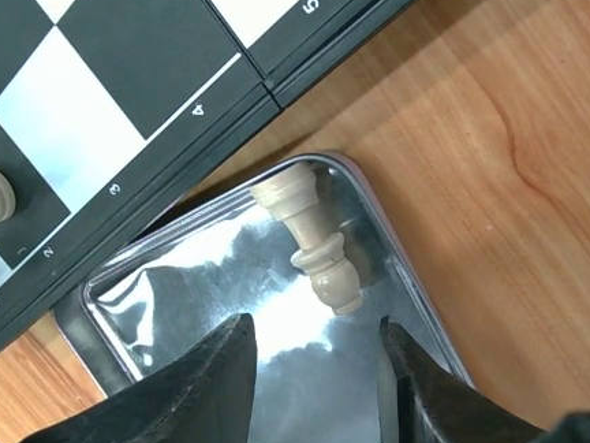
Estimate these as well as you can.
[request] From the jaws, how far left or right is the silver tray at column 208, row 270? Roughly is fine. Answer in a sentence.
[reply] Measured left/right from the fingertips, the silver tray sits 3 centimetres to the left.
[request] After going 2 centimetres forward, am I still short of the silver tray? (yes/no)
[reply] Yes
